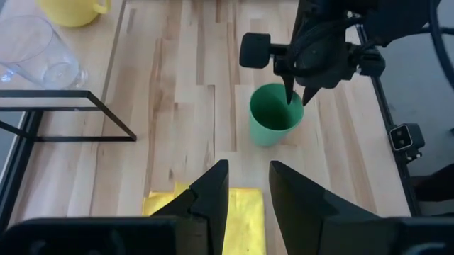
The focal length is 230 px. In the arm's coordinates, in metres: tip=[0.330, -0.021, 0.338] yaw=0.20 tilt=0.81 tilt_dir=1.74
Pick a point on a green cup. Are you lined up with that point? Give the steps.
Green cup: at (274, 117)
Spot straight below the gripper: (230, 224)
Offset right in the picture ≈ 0.087 m
Offset up in the picture ≈ 0.192 m
Picture right, in the arm's axes = (cos(yaw), sin(yaw)) = (cos(0.20), sin(0.20)) = (0.980, 0.199)
Picture up, in the arm's axes = (-sin(yaw), cos(yaw)) = (-0.199, 0.980)
Move = offset right · picture right + offset up · picture up = 0.087 · (0.980, 0.199) + 0.192 · (-0.199, 0.980) = (0.047, 0.205) m
New position = tip + move = (0.330, -0.021) + (0.047, 0.205) = (0.377, 0.184) m
Distance to move = √(0.047² + 0.205²) = 0.210 m
Lined up (within 0.02 m)? 0.210 ≥ 0.02, so no
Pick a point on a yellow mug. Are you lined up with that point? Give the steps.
Yellow mug: at (72, 13)
Spot straight below the gripper: (230, 224)
Offset right in the picture ≈ -0.247 m
Offset up in the picture ≈ 0.282 m
Picture right, in the arm's axes = (cos(yaw), sin(yaw)) = (cos(0.20), sin(0.20)) = (0.980, 0.199)
Picture up, in the arm's axes = (-sin(yaw), cos(yaw)) = (-0.199, 0.980)
Move = offset right · picture right + offset up · picture up = -0.247 · (0.980, 0.199) + 0.282 · (-0.199, 0.980) = (-0.298, 0.227) m
New position = tip + move = (0.330, -0.021) + (-0.298, 0.227) = (0.032, 0.206) m
Distance to move = √((-0.298)² + 0.227²) = 0.375 m
Lined up (within 0.02 m)? 0.375 ≥ 0.02, so no
